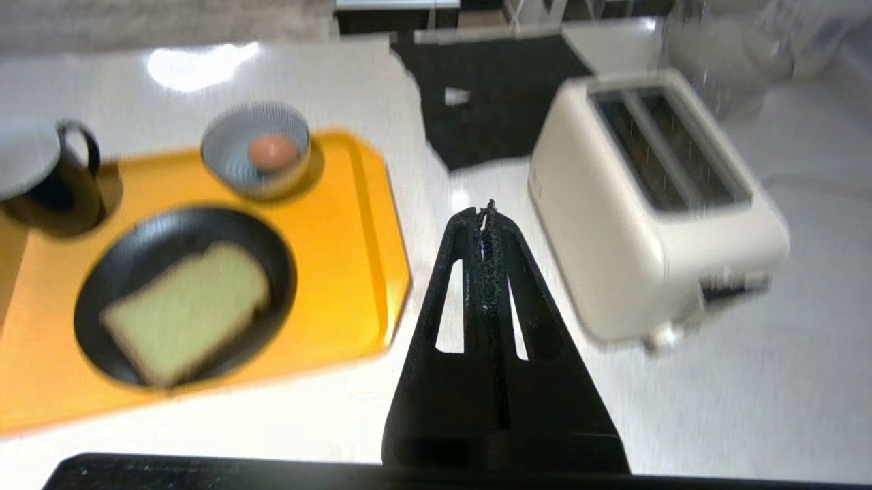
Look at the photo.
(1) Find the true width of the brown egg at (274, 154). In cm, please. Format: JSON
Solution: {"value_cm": 5}
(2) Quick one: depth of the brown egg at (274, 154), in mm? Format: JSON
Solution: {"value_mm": 491}
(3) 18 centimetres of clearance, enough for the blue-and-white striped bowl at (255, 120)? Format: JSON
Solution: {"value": true}
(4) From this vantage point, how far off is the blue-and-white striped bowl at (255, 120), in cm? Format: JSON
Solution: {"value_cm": 50}
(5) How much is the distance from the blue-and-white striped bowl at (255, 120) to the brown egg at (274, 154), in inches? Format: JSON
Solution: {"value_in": 2}
